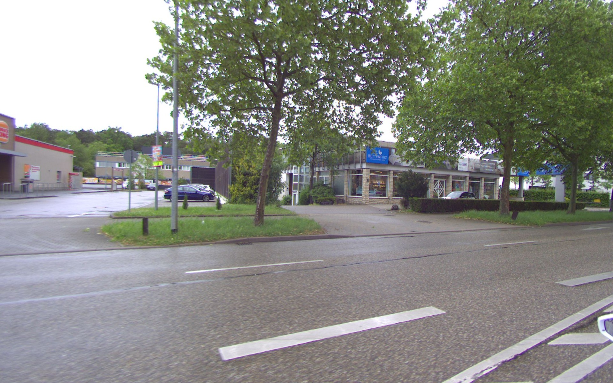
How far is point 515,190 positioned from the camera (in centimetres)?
4878

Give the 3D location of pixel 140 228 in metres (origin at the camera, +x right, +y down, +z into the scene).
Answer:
(-5.22, 1.03, 9.74)

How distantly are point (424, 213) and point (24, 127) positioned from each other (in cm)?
9335

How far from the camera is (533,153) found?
101ft

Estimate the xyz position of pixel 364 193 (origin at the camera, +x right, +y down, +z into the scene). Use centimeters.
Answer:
(531, -4, 3007)

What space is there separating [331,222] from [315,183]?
65.5ft

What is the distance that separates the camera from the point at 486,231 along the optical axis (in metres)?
13.2

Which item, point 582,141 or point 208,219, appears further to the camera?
point 582,141

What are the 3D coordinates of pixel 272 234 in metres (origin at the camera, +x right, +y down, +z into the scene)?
(-1.22, 1.29, 10.47)

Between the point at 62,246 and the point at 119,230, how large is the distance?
1.76m

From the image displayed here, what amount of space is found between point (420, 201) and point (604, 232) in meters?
9.73

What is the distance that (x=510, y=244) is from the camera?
9676 mm

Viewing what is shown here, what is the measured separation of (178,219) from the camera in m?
11.0

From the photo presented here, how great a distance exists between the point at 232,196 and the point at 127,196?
325 inches

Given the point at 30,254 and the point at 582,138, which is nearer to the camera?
the point at 30,254

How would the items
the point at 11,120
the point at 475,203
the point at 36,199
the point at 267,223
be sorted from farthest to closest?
the point at 11,120
the point at 475,203
the point at 36,199
the point at 267,223

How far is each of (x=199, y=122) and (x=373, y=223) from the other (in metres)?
9.31

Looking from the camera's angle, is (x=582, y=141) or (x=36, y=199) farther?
(x=36, y=199)

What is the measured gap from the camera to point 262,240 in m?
9.87

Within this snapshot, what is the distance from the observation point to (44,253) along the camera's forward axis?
23.8 ft

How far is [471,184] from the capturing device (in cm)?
4301

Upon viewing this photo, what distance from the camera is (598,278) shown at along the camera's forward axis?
5710 millimetres

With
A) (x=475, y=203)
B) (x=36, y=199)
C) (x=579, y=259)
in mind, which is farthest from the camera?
(x=475, y=203)
